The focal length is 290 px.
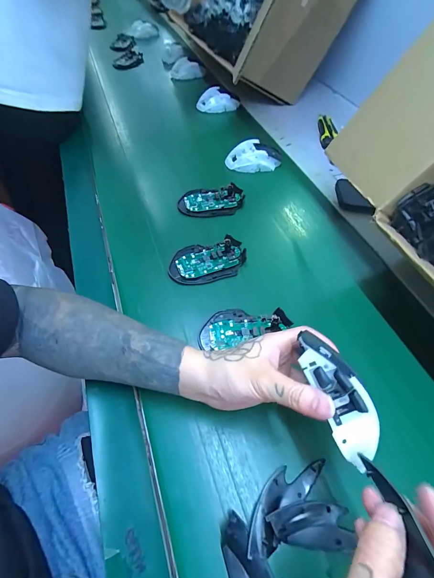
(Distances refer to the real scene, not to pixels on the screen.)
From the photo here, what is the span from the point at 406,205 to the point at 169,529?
1.378 feet

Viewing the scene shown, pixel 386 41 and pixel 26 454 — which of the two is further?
pixel 386 41

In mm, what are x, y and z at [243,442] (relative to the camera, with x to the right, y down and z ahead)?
(27, 161, 304)

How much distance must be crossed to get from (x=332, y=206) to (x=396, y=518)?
0.493 metres

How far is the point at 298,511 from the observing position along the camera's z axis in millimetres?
263

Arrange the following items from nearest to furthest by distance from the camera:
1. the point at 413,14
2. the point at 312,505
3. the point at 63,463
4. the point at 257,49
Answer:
the point at 312,505
the point at 63,463
the point at 257,49
the point at 413,14

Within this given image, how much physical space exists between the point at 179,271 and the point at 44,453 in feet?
1.066

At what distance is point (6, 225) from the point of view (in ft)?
1.671

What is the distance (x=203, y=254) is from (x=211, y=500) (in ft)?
0.991

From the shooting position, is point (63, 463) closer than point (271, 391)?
No

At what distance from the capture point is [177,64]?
2.787 feet

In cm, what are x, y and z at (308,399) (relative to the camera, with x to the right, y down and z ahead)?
(6.9, 8.4, 21.9)

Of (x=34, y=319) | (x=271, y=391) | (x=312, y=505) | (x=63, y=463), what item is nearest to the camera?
(x=271, y=391)

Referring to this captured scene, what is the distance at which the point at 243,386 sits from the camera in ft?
0.801

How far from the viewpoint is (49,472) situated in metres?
0.389

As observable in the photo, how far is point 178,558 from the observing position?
25.7 cm

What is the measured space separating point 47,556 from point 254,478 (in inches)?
9.84

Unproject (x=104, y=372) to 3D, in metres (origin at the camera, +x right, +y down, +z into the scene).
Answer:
(-0.116, 0.086, 0.299)

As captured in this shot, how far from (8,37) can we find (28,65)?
0.154ft

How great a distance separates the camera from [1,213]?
51.5 cm

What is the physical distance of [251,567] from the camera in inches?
9.56

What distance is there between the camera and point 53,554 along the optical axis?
0.329m

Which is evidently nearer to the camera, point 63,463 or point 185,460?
point 185,460
